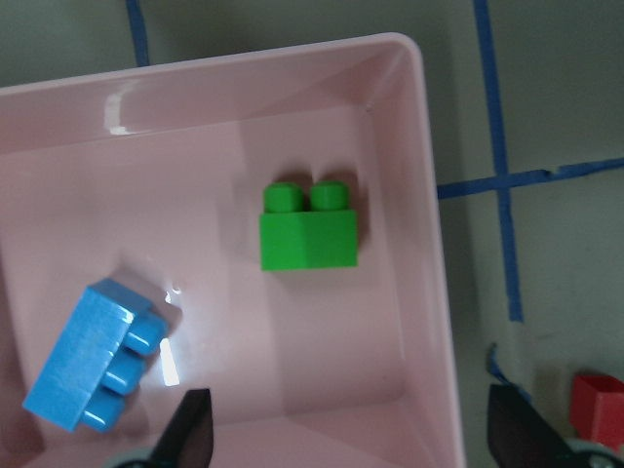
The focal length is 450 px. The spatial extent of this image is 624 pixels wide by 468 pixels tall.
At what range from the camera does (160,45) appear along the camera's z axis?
1.074ft

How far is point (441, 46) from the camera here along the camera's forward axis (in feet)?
1.111

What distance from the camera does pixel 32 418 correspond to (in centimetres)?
34.9

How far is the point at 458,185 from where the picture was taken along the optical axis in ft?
1.157

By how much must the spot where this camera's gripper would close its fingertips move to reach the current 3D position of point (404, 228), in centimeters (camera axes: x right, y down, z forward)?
(4.6, -6.1, 13.1)

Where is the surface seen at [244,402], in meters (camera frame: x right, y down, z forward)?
(-0.055, 0.133, 0.359)

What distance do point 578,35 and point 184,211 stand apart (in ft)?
1.072

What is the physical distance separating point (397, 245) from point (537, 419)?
202mm

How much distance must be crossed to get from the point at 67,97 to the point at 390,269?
0.240 m

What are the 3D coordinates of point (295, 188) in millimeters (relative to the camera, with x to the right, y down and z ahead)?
(-13, -32, 316)

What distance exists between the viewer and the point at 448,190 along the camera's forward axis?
352 millimetres

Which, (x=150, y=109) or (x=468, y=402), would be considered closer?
(x=150, y=109)

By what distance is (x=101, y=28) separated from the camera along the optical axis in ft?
1.055

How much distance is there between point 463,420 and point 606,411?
0.352ft

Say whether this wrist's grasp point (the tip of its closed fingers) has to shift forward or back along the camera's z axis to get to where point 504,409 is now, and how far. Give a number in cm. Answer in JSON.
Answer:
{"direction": "back", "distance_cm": 2.7}

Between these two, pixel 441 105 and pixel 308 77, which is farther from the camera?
pixel 441 105

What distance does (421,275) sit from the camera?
269 millimetres

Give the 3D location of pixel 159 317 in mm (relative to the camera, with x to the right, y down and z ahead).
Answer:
(-112, 61, 329)

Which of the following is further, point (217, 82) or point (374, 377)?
point (374, 377)

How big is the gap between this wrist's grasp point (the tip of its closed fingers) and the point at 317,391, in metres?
0.213

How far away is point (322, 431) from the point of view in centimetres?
34.0

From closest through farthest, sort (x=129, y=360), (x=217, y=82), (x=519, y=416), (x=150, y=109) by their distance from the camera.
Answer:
(x=519, y=416) < (x=217, y=82) < (x=150, y=109) < (x=129, y=360)

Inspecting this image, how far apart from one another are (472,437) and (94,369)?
1.003 ft

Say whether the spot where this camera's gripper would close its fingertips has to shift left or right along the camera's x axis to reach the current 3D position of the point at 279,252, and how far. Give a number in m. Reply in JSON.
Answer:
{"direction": "left", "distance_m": 0.035}

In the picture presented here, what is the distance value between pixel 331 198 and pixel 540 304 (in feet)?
0.659

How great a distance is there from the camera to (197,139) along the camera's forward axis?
33.7 cm

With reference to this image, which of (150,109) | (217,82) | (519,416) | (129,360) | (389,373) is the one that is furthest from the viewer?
(389,373)
